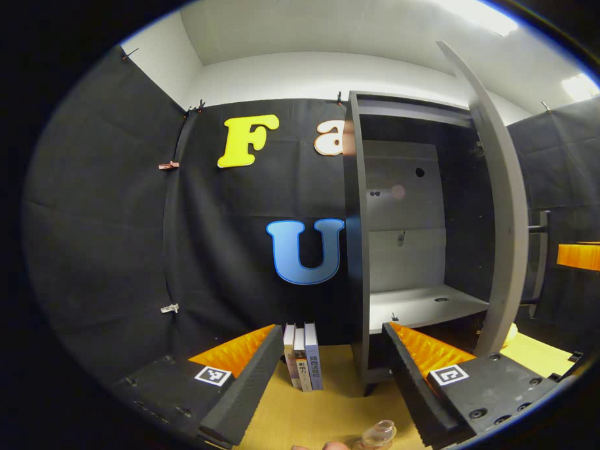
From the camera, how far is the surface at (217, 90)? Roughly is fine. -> About 95cm.
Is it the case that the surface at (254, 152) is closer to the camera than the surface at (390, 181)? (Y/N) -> N
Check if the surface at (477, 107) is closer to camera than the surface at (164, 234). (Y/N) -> Y
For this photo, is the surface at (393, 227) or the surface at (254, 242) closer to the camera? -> It looks like the surface at (393, 227) is nearer.
